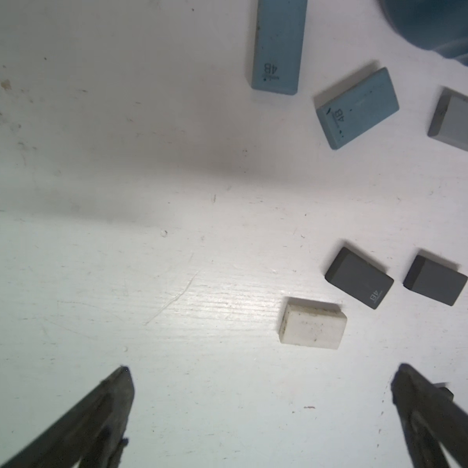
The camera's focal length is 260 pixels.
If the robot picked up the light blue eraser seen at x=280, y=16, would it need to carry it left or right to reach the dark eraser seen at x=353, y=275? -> Right.
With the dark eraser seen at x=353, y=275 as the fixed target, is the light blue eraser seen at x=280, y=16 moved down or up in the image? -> Down.
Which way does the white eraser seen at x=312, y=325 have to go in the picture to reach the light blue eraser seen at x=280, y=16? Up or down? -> Up.
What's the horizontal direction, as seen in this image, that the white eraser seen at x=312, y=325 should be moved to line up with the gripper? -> Left.
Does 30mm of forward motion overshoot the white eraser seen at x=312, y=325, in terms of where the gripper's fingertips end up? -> No.
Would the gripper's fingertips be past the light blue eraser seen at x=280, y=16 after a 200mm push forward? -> Yes.
